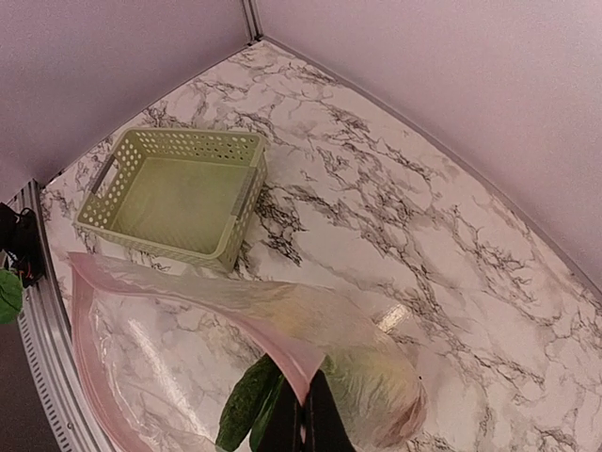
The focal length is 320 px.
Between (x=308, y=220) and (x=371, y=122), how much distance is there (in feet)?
0.767

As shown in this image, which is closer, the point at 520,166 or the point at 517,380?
the point at 517,380

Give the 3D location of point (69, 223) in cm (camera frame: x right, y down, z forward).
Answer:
(-46.6, 0.0, 56.5)

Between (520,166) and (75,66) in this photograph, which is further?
(75,66)

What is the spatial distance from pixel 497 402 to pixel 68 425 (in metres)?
0.646

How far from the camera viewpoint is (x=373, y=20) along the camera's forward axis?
1.598ft

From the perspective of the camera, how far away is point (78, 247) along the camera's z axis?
0.533 m

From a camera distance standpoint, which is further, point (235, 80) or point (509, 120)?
point (235, 80)

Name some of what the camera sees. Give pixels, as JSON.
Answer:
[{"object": "dark green leaf", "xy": [246, 400]}]

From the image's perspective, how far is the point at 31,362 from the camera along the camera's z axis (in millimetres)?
429

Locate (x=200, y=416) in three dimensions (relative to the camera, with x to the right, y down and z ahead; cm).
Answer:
(-12.4, 25.9, 37.2)

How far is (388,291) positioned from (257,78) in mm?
537

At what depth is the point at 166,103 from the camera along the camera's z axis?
69.4 cm

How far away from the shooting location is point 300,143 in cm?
57.0

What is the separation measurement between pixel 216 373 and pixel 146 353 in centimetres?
11.4

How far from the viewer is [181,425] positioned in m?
0.364

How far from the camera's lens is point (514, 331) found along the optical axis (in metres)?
0.368

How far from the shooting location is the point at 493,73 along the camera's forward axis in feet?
1.210
